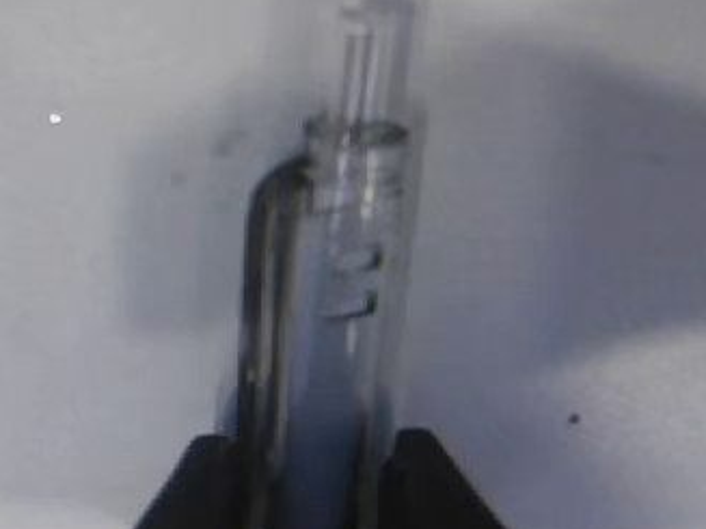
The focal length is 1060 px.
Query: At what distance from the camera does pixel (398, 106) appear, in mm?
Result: roughly 110 millimeters
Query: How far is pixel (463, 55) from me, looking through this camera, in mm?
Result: roughly 109 millimeters
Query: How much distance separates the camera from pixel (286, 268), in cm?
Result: roughly 11.0 centimeters
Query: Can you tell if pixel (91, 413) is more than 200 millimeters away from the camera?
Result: no
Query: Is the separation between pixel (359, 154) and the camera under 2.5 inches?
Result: no
